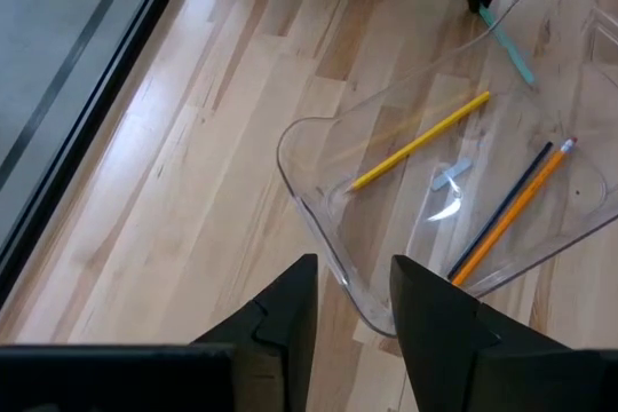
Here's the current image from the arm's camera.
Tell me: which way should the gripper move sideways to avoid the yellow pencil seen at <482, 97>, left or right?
left
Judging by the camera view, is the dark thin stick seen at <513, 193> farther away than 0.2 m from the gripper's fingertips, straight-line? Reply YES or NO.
YES.
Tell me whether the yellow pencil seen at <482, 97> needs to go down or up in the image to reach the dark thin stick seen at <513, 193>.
down
